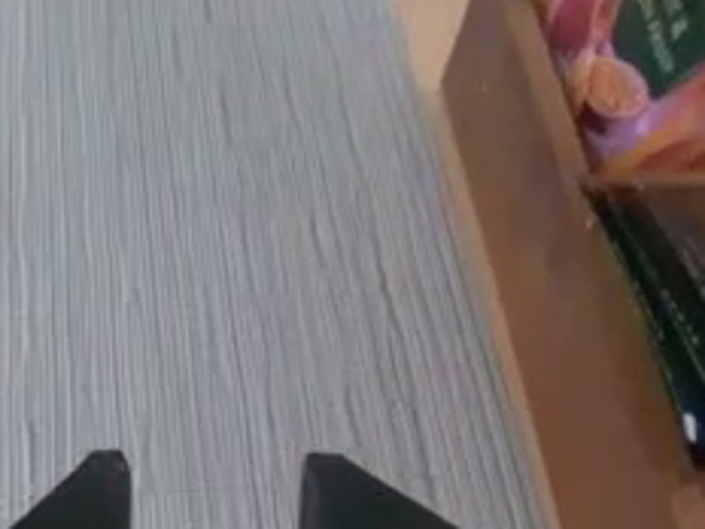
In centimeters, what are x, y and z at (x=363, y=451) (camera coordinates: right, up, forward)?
(0.2, -4.7, 25.1)

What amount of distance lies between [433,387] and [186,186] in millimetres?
92

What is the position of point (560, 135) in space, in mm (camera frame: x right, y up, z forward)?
(50, 32, 272)

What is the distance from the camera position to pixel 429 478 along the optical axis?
0.251 m

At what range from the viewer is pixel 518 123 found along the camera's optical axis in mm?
289

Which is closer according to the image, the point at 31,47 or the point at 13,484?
the point at 13,484

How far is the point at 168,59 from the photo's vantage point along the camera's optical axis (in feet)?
1.070

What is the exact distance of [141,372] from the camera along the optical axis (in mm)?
253

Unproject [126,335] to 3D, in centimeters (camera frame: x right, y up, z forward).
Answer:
(-6.0, -1.9, 25.9)

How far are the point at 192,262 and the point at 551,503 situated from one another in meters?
0.112

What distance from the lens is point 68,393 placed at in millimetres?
245

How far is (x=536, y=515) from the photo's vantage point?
0.250 meters

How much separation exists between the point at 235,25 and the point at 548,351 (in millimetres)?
154

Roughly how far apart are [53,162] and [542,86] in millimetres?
137

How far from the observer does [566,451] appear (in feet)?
0.829

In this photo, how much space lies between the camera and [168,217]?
0.286 metres

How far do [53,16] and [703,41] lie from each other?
195mm

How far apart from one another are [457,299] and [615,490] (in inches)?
2.93

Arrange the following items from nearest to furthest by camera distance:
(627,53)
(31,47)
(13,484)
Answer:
(13,484)
(627,53)
(31,47)

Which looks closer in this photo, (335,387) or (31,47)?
(335,387)

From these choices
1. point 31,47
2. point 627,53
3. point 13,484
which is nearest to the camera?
point 13,484

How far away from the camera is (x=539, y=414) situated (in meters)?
0.266
